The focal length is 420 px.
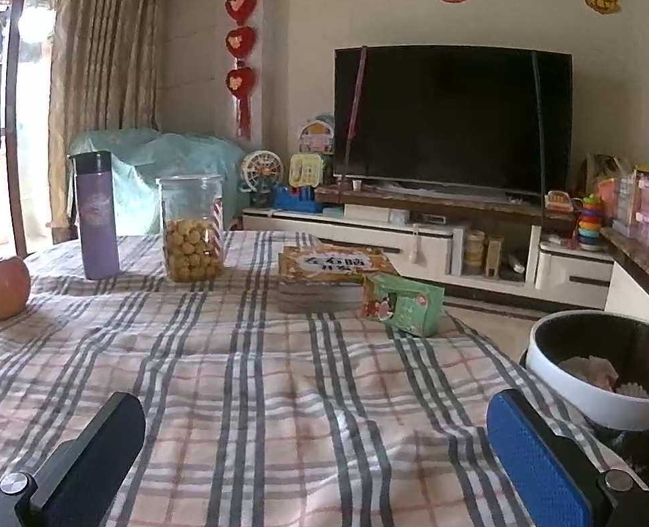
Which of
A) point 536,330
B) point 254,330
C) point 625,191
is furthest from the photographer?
point 625,191

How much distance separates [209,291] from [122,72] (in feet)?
8.217

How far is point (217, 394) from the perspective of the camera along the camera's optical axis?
0.990 ft

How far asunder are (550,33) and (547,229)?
100.8 centimetres

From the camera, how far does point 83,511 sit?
0.062 m

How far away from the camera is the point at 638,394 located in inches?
12.79

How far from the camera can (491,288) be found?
171.7 cm

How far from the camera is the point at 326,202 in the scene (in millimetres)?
2070

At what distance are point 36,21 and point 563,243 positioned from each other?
11.021 feet

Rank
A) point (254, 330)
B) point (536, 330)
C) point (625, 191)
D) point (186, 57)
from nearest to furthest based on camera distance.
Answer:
1. point (536, 330)
2. point (254, 330)
3. point (625, 191)
4. point (186, 57)

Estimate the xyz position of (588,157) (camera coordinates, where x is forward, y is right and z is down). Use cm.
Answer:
(165.1, 126.1, -51.4)

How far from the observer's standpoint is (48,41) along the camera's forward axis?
187.5cm

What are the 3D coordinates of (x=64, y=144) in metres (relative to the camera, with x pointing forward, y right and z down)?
(2.009, -1.508, -0.710)

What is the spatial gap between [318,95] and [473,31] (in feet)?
3.079

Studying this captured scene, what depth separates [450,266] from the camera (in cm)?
179.7

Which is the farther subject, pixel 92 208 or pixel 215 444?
pixel 92 208

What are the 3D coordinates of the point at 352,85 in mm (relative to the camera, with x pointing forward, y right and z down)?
(1931, 141, -889)

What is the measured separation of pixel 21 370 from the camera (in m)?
0.299

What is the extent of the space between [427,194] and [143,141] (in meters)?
1.661

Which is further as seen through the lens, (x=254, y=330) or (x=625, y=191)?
(x=625, y=191)

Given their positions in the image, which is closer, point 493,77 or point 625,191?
point 625,191

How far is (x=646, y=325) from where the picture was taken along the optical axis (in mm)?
359

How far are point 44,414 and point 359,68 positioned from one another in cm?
201.6
